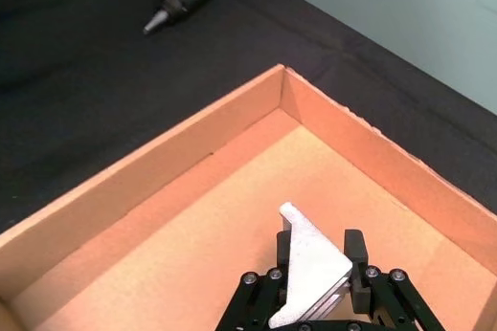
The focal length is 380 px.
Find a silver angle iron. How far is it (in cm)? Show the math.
Location: (309, 257)
Endpoints: (289, 266), (351, 272)
Span in the image = sqrt((351 - 289)^2 + (272 - 266)^2) = 62 px
Physical span ≈ 2.2 cm
Distance from the camera = focal length * physical span / span in the image = 380 * 2.2 / 62 = 13.5 cm
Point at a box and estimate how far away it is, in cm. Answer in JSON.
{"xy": [177, 160], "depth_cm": 22.8}
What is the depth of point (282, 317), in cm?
11.9
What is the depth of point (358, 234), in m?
0.150
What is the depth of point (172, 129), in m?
0.216
